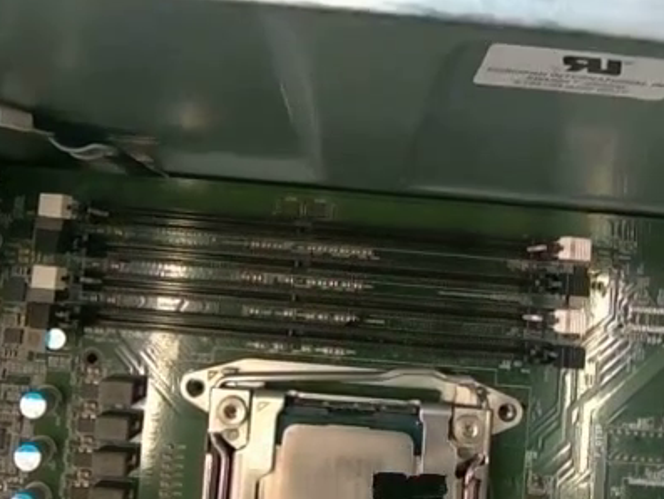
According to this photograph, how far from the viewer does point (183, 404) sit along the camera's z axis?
0.658 feet

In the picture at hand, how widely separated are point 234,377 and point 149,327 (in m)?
0.03

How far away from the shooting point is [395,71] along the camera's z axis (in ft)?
0.33

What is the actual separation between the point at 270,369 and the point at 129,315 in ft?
0.15

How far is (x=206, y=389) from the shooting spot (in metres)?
0.20

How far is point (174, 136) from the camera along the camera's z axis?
0.583 ft

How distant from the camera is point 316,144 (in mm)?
157

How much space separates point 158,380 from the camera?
201 mm

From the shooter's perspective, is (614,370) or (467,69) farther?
(614,370)

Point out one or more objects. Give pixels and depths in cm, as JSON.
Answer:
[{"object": "cpu", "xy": [328, 484], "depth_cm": 19.1}, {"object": "cover", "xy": [224, 416], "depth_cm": 19.3}]

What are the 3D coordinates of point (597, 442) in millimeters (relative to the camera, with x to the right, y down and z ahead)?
(81, 59, 197)

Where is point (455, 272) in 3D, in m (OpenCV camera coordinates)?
(0.038, 0.007, 0.200)

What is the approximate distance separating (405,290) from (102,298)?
0.09 metres

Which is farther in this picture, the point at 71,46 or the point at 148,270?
the point at 148,270

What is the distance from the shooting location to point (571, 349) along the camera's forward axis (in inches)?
7.67

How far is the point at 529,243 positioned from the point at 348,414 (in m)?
0.07

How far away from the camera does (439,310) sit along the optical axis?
199 millimetres

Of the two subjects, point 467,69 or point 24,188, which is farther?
point 24,188
